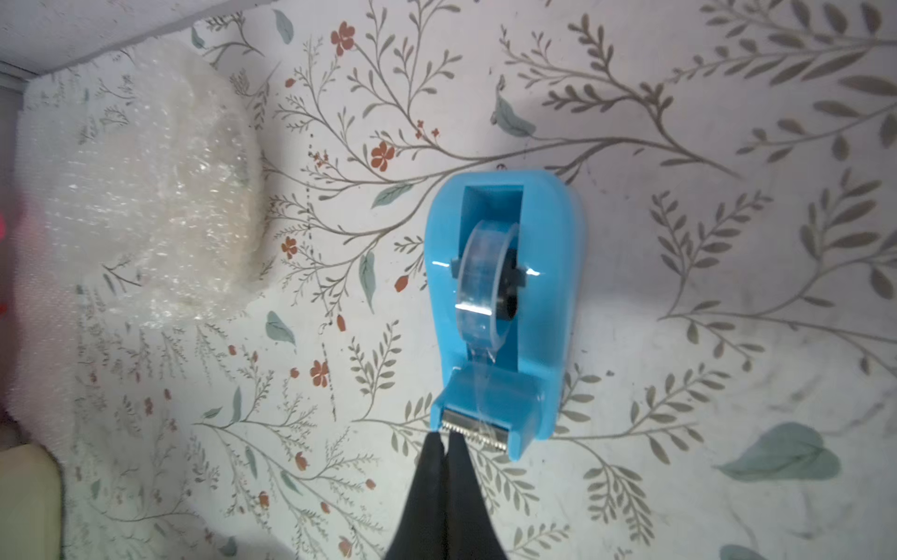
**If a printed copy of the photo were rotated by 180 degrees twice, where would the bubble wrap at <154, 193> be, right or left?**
Left

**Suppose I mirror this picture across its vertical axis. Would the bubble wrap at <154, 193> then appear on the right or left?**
Right

